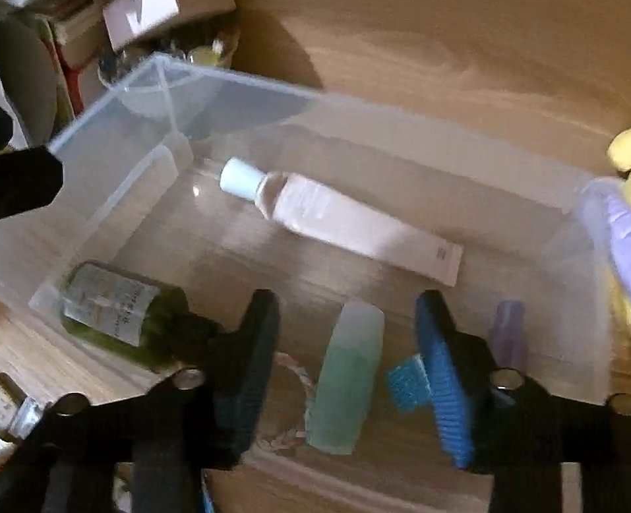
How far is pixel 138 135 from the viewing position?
223 millimetres

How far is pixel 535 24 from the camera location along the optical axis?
0.196 meters

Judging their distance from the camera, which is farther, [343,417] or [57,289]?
[57,289]

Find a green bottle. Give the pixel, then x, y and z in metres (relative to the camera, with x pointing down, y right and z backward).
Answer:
(115, 312), at (0.026, -0.085, -0.158)

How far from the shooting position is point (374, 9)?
236 mm

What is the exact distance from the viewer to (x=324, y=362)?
0.599 feet

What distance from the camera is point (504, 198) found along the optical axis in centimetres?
19.5

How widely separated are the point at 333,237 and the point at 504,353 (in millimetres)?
109

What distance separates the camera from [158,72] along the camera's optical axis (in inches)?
8.37

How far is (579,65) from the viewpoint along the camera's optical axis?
0.202 m

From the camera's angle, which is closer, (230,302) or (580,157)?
(230,302)

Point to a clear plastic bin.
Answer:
(108,134)

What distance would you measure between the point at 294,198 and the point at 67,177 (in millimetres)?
128

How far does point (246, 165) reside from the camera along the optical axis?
0.763 ft

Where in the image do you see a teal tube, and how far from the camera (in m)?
(349, 378), 0.174 m

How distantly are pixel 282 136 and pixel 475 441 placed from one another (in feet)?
0.623

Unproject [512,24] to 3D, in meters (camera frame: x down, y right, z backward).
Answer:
(-0.144, 0.124, -0.204)

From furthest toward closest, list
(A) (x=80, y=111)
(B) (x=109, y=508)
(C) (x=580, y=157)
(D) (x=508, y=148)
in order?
(A) (x=80, y=111) → (C) (x=580, y=157) → (D) (x=508, y=148) → (B) (x=109, y=508)

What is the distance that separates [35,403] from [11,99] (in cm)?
21.1

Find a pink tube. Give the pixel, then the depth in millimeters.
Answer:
(345, 223), 224 millimeters

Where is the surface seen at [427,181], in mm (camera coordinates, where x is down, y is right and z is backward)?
(-39, 59, -207)
